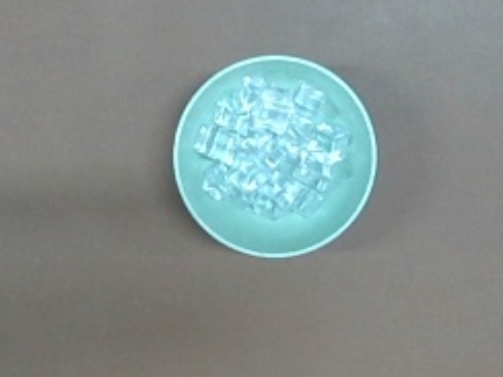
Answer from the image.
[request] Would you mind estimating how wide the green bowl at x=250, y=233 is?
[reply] It's about 13.6 cm across.
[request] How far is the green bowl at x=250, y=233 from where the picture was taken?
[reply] 55.7 cm.
